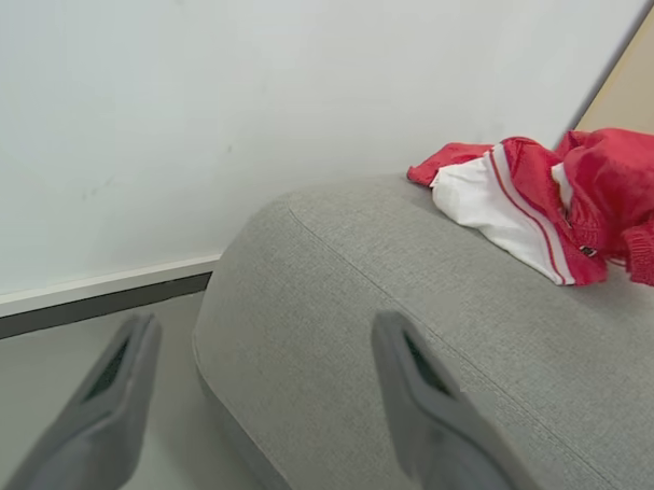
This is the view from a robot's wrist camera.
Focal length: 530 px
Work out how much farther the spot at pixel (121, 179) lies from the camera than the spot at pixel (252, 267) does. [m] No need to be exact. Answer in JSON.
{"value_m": 0.12}

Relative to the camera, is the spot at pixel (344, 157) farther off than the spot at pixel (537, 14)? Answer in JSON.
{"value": false}

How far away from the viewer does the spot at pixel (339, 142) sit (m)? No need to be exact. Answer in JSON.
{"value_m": 0.92}

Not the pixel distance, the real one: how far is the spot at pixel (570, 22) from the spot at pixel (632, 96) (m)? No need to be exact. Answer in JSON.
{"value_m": 0.32}

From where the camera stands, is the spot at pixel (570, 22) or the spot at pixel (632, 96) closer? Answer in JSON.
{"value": "spot at pixel (570, 22)"}

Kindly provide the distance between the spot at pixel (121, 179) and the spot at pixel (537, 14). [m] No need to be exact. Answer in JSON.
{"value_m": 0.90}

